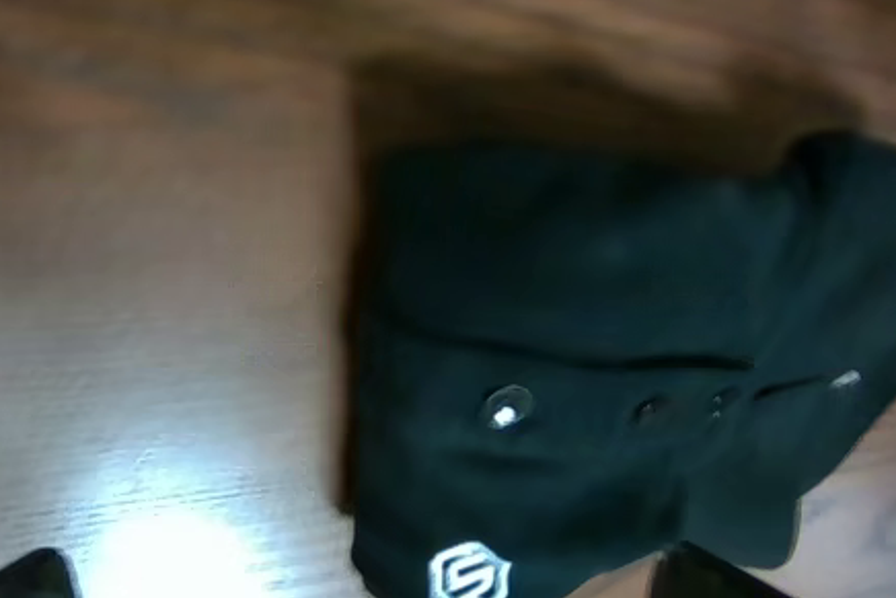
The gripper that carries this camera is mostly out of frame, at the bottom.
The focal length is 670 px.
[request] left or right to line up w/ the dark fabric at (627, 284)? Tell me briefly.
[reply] It's right for the dark fabric at (627, 284).
